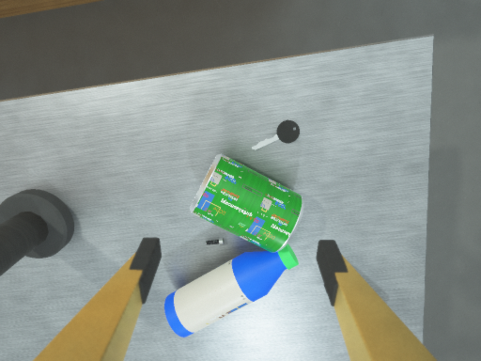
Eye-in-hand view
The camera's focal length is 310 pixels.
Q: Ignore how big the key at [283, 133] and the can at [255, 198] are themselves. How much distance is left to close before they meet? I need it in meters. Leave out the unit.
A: 0.026
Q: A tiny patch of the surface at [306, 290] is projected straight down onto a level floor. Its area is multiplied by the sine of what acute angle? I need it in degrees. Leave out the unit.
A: 90
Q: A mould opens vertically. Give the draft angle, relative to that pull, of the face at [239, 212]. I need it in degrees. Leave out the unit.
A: 90
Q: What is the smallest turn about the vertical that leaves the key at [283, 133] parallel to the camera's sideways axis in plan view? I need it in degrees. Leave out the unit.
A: 41
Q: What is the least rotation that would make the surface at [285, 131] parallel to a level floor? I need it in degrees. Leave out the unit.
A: 0
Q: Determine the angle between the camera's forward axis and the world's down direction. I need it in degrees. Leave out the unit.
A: 17
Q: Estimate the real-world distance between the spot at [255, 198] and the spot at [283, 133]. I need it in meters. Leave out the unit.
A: 0.093
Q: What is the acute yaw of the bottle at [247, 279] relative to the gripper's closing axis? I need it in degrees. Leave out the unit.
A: 34
